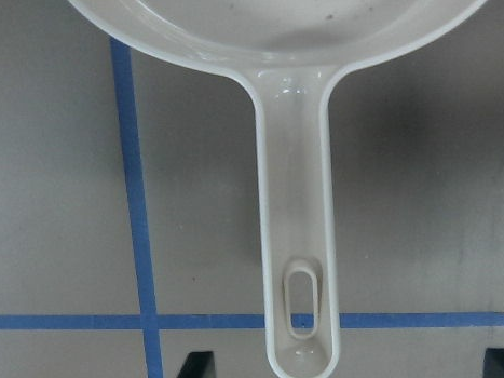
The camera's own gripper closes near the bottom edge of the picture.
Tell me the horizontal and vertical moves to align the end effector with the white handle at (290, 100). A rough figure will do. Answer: 22 mm left, then 84 mm up
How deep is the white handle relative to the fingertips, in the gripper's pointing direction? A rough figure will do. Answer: Around 67 mm
